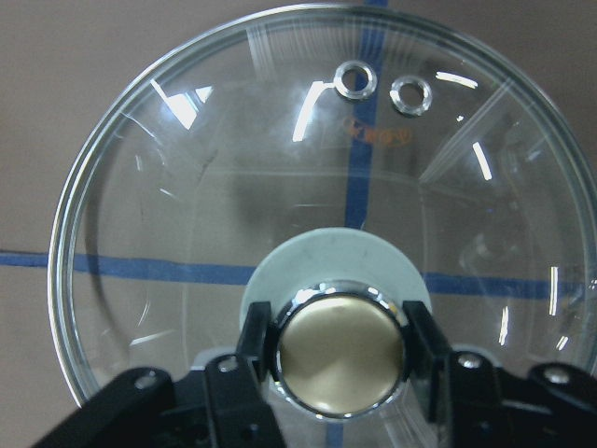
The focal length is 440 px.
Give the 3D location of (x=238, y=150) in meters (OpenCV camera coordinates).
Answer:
(-0.031, -0.033, 0.200)

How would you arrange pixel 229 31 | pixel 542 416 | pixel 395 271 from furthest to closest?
1. pixel 229 31
2. pixel 395 271
3. pixel 542 416

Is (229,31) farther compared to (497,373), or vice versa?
(229,31)

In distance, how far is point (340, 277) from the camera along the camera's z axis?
0.512 ft

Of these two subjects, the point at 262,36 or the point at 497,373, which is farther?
the point at 262,36

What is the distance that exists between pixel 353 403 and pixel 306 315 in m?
0.03

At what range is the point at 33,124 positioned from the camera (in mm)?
197

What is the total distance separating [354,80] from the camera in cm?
19.2

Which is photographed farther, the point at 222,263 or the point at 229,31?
the point at 222,263

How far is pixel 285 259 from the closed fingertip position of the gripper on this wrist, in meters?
0.03

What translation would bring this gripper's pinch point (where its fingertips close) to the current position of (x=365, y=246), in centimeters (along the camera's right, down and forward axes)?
(1.0, -3.0, 0.1)

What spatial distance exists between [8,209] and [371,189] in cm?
17.2

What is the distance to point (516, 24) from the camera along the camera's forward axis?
0.19 metres

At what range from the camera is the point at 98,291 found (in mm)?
216

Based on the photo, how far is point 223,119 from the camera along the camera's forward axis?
0.20 m

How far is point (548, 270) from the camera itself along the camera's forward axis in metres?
0.21

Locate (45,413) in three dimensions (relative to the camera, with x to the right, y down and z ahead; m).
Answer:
(-0.140, 0.102, 0.233)

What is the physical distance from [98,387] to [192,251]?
0.09 m

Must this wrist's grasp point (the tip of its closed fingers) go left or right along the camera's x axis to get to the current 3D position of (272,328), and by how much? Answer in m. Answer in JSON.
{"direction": "left", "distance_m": 0.022}

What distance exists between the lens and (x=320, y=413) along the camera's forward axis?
0.14 m

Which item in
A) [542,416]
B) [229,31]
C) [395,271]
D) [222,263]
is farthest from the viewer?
[222,263]

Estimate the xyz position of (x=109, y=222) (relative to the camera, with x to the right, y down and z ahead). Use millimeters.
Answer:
(-94, 0, 208)

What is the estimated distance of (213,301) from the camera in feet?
0.71

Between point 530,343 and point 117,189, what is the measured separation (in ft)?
0.71

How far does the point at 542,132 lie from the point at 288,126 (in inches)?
4.52

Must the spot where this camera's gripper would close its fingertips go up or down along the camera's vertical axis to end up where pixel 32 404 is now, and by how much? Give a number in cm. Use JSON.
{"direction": "down", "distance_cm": 5.9}

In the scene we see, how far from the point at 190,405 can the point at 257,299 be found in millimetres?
63
